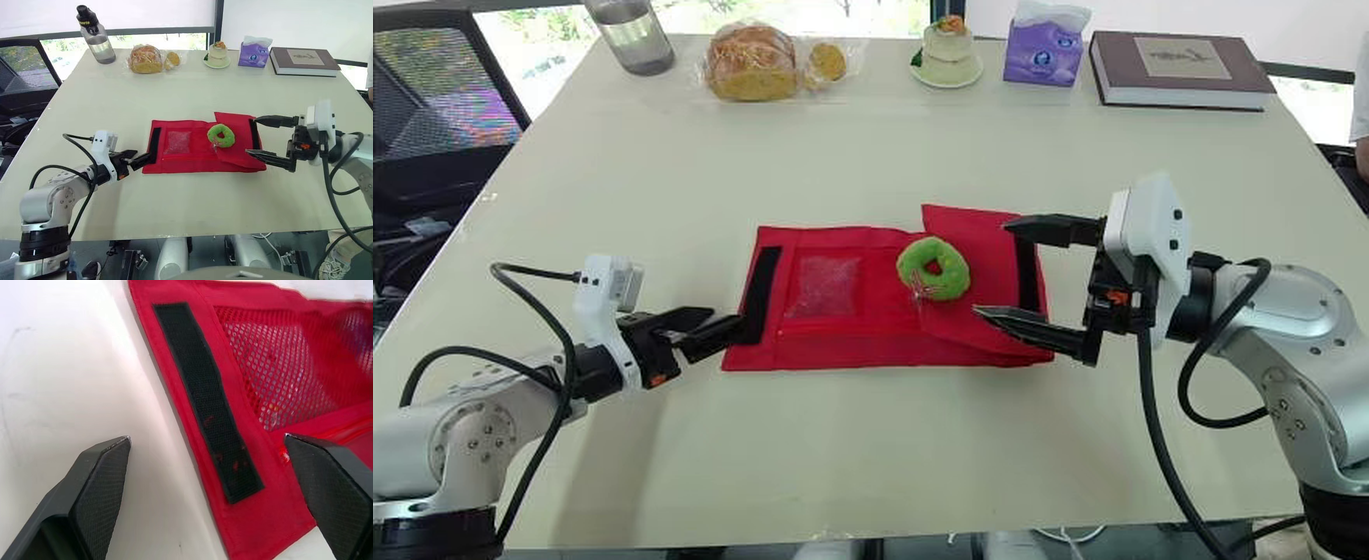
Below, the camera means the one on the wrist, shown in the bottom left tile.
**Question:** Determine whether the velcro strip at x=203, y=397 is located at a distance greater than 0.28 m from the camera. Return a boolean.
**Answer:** False

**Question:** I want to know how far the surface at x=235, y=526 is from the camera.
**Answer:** Approximately 0.100 m

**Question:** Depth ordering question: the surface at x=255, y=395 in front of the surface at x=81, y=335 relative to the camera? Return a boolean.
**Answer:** False

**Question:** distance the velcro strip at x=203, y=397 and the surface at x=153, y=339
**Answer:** Approximately 0.039 m

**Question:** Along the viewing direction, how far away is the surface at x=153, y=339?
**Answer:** Approximately 0.117 m

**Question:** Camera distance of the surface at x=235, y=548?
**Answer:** Approximately 0.098 m

